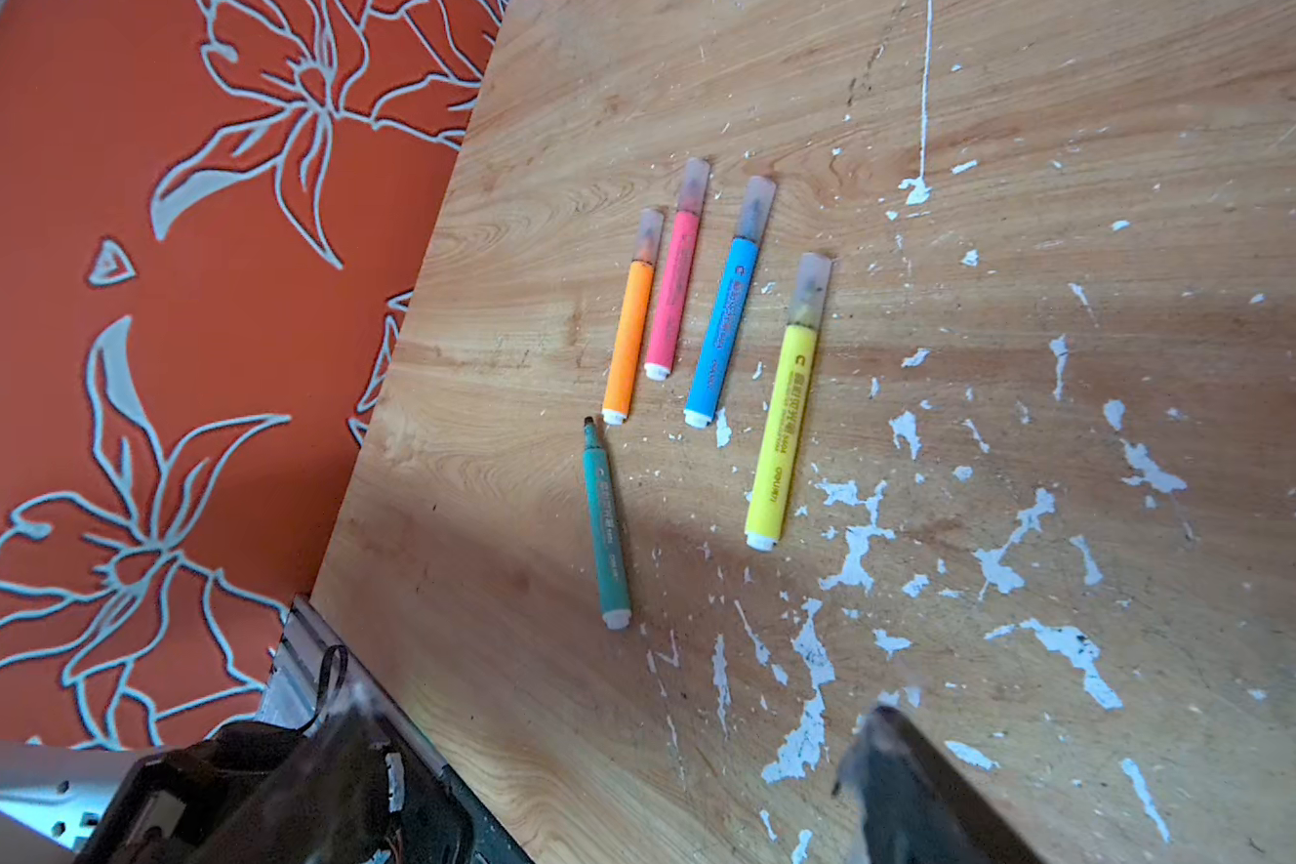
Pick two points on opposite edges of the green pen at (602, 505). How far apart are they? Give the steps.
Real span ≈ 12.2 cm
Edge pixels: (591, 416), (619, 628)
Apparent span = √((619 - 591)² + (628 - 416)²) = 214 px
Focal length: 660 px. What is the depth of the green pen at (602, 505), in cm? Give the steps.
Depth = focal length · real span / apparent span = 660 · 12.2 / 214 = 37.6 cm
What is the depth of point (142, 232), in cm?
61.2
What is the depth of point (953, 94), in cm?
30.6
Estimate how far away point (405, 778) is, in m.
0.440
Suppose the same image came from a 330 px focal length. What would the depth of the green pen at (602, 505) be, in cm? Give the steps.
Depth = focal length · real span / apparent span = 330 · 12.2 / 214 = 18.8 cm
